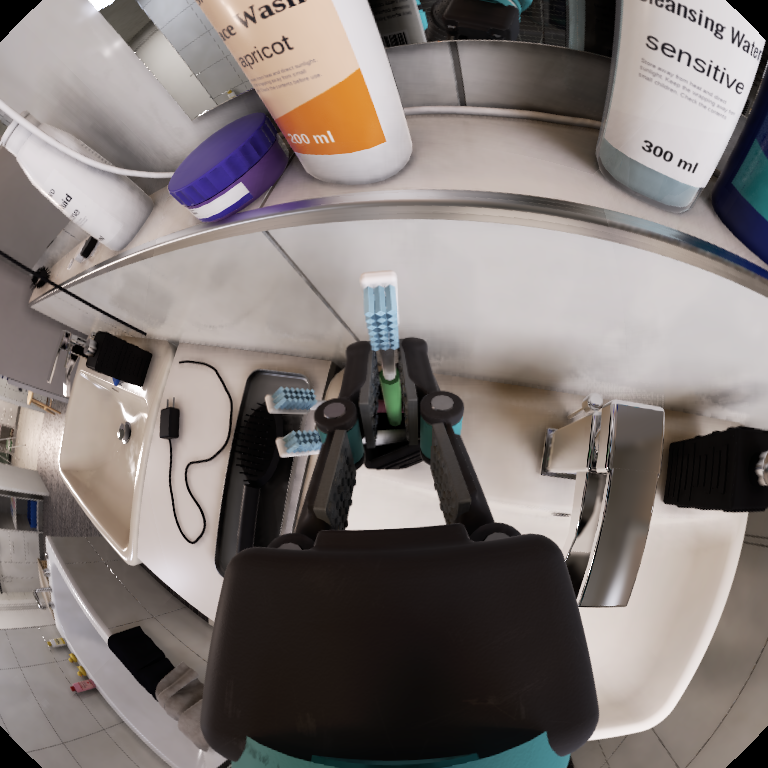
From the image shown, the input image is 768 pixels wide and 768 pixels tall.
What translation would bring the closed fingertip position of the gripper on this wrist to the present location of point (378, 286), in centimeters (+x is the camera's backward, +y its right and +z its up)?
(4.1, -0.4, 2.9)

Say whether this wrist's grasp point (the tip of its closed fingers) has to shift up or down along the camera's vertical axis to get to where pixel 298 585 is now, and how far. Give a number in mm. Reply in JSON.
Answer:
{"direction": "down", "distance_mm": 38}

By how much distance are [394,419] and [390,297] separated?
6.12 inches

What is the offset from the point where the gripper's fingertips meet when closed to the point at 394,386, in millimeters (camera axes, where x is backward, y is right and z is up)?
(-34, 4, -3)

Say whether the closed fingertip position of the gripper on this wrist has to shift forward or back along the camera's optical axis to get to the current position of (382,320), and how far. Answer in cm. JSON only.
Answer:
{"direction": "back", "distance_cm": 3.9}

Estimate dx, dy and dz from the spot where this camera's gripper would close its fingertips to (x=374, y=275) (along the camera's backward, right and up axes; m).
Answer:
(0.042, -0.005, 0.032)

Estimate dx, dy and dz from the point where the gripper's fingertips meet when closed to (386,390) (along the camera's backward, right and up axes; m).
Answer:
(-0.041, -0.001, -0.006)

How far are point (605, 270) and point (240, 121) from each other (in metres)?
0.221

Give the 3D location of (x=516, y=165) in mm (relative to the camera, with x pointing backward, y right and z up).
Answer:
(-104, 58, 96)

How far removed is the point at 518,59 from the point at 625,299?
139mm

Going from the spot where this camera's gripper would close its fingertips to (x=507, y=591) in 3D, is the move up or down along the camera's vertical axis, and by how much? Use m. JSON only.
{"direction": "down", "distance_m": 0.038}

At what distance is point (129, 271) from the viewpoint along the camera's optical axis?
21.4 cm

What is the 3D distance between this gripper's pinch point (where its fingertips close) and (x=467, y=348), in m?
0.135

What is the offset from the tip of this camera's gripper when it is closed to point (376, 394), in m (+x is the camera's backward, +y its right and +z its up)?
(0.001, -0.005, -0.007)

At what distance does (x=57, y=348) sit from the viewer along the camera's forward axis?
0.407m

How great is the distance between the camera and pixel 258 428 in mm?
364

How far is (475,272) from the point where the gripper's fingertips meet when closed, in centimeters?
7.2

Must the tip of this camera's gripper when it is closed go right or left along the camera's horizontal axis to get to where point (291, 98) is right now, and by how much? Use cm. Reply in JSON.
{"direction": "left", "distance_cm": 3.7}

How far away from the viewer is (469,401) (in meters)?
0.321

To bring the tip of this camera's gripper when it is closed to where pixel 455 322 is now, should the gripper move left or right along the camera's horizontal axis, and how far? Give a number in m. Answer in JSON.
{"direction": "right", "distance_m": 0.048}
